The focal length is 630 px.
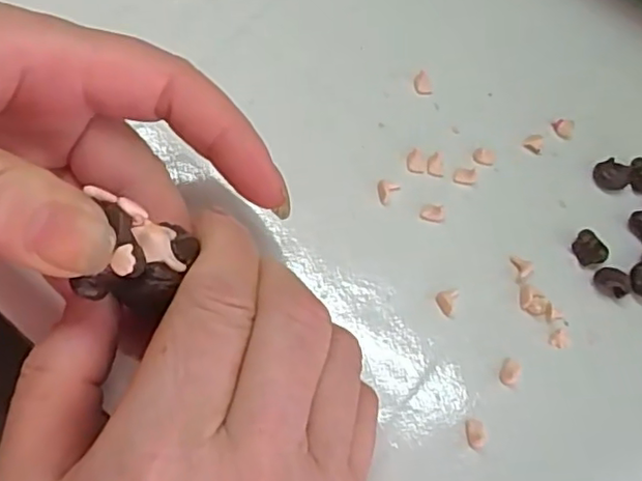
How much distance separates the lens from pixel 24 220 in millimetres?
138

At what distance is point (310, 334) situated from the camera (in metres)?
0.152

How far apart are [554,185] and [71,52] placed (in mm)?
161

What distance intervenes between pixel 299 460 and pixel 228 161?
8.0 cm

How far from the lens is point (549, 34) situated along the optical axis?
0.244 meters

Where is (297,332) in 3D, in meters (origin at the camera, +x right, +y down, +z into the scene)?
(-0.006, 0.022, 0.151)

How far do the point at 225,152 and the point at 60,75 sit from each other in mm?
45

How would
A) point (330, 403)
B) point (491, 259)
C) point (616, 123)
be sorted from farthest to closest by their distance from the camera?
point (616, 123), point (491, 259), point (330, 403)

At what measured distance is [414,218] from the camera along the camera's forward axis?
8.48 inches

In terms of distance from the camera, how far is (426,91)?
0.232m

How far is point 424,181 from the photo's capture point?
0.220m

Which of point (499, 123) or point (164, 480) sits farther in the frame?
point (499, 123)

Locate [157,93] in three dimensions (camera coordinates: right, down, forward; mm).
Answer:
(-44, -40, 171)

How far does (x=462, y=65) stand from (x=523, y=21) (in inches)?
1.31

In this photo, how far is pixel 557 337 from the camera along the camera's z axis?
202mm

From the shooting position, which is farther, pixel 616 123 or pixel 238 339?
pixel 616 123

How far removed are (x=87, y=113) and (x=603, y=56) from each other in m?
0.189

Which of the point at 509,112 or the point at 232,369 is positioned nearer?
the point at 232,369

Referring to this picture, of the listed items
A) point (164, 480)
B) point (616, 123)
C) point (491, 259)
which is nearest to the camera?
point (164, 480)

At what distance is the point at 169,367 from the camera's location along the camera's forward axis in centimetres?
14.2

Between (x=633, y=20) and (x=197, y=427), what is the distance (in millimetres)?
224

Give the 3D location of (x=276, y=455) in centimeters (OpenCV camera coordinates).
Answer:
(-1.0, 4.9, 14.3)

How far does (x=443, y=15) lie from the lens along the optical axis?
0.245 metres
